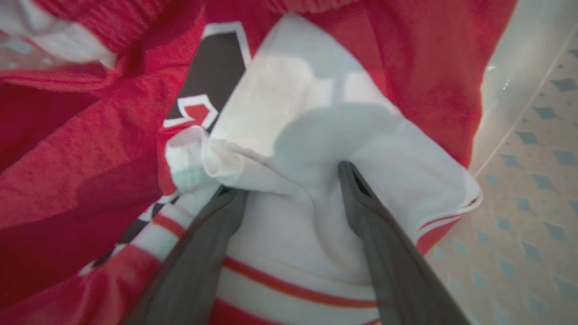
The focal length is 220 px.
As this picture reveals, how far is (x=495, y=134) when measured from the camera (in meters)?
0.115

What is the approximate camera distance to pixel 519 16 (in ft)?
0.315
